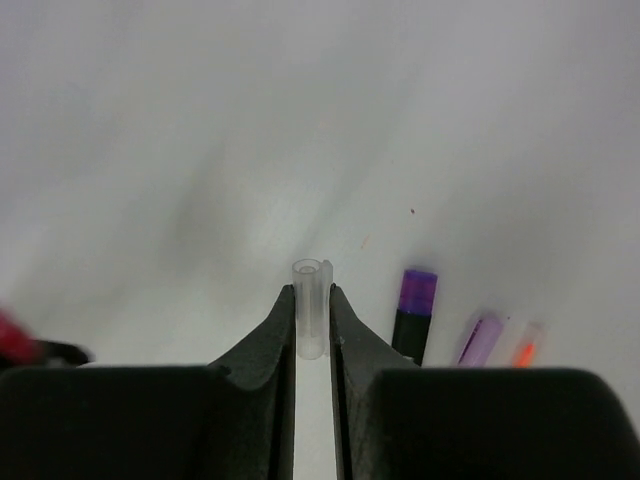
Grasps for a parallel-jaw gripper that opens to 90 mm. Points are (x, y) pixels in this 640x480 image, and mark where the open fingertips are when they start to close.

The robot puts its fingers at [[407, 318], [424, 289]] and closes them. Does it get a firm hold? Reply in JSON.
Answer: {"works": false, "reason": "too_narrow"}

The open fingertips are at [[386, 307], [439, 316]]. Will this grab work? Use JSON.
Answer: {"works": true}

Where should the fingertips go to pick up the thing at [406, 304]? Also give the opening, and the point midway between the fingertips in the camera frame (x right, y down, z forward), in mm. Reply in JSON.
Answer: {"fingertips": [[383, 303], [444, 313]], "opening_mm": 49, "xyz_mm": [76, 54, 314]}

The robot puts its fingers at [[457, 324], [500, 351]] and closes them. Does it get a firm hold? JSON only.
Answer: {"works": true}

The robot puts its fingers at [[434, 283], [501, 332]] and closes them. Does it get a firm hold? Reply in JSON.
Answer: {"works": false, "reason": "blocked"}

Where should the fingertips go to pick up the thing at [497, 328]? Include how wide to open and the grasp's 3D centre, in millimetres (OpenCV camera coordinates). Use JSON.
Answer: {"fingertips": [[456, 325], [500, 350]], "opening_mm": 39, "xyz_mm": [127, 77, 308]}

